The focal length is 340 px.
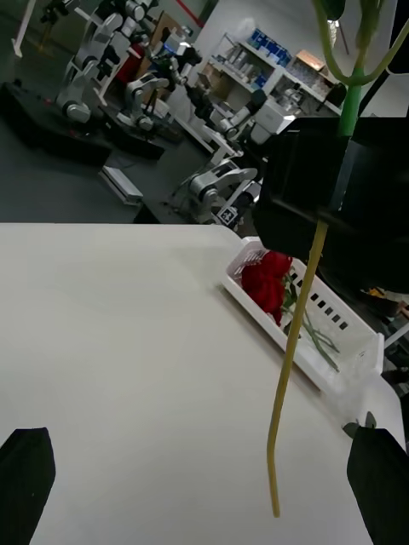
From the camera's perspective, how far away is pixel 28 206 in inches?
71.92

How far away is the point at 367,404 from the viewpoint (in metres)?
0.75

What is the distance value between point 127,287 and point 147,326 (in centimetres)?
8.0

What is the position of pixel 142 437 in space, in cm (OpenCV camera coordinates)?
(-6.3, 17.4, 35.1)

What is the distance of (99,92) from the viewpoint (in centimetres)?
456.5

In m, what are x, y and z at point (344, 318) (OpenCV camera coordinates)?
(0.353, 0.115, 0.829)

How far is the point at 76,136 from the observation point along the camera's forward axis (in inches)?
96.44

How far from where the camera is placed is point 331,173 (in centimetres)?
12.0

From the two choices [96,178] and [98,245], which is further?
[96,178]

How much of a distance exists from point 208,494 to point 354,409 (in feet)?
1.55

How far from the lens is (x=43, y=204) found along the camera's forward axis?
1931 millimetres

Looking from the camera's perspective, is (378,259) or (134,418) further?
(134,418)

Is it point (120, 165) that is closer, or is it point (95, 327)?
point (95, 327)

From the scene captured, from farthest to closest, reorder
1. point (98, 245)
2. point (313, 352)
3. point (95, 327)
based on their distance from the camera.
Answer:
point (313, 352)
point (98, 245)
point (95, 327)

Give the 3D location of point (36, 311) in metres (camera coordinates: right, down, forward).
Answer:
(-0.195, 0.045, 0.389)

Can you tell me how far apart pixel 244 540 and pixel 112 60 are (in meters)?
2.72

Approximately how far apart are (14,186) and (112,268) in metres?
1.70

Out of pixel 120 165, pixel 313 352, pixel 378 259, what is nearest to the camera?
pixel 378 259

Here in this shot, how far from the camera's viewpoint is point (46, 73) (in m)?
3.67

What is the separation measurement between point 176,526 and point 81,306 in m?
0.27

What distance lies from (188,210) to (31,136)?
117.6 centimetres

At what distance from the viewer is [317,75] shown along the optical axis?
477.0 cm

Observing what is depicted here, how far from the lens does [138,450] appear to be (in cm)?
33.8
